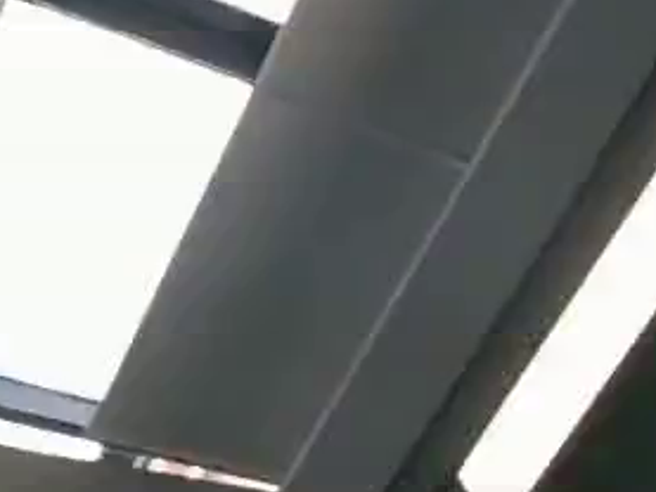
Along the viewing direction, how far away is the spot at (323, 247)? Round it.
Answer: Depth: 121 in.
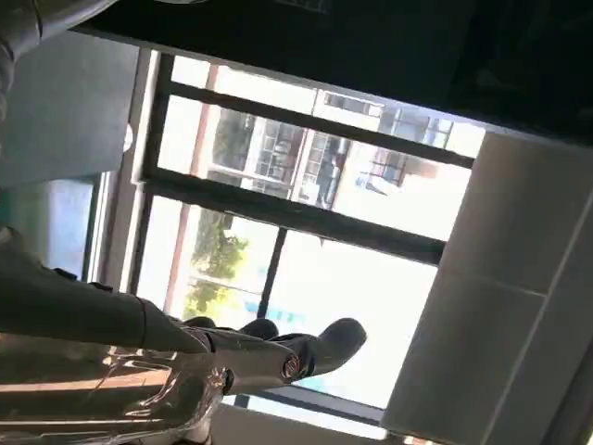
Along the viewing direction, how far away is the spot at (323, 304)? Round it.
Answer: Depth: 113 in.
